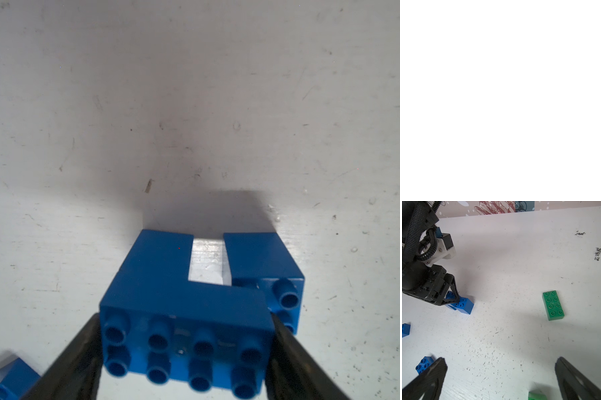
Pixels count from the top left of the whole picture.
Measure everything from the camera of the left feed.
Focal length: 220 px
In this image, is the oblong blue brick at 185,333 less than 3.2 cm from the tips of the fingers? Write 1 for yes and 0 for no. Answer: 1
